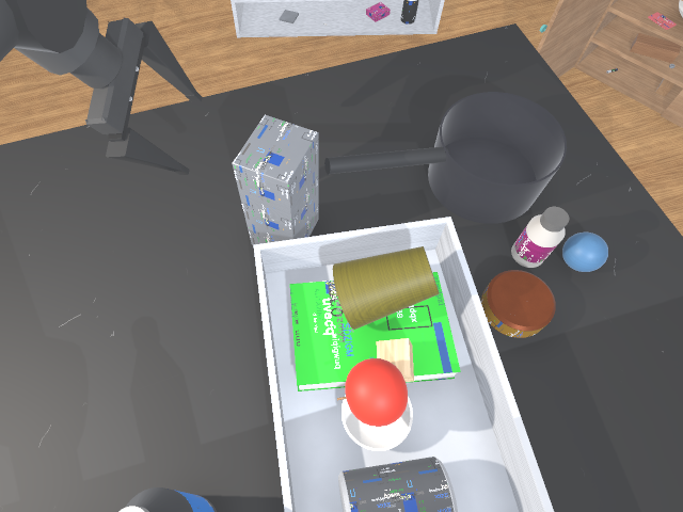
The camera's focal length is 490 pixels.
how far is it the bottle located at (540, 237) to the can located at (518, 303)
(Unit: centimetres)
It's about 9 cm.
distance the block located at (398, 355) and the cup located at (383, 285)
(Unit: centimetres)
My estimate is 9 cm.
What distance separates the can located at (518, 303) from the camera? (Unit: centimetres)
I'd estimate 65 cm.
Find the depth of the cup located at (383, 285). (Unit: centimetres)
Approximately 56 cm.
